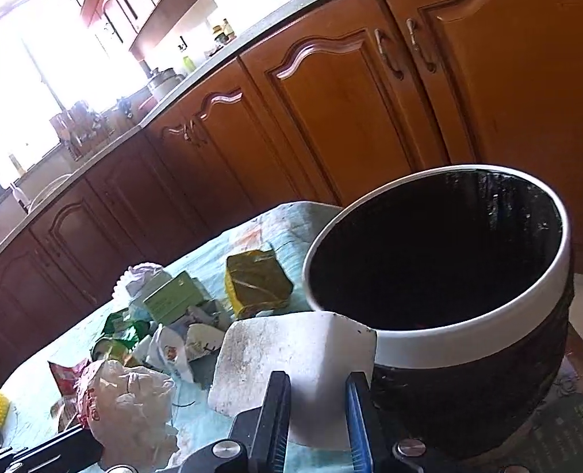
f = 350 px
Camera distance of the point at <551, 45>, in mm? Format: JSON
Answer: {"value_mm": 404}
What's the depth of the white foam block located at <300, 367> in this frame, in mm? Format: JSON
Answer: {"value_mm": 113}
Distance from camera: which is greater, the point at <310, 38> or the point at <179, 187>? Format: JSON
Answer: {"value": "point at <179, 187>"}
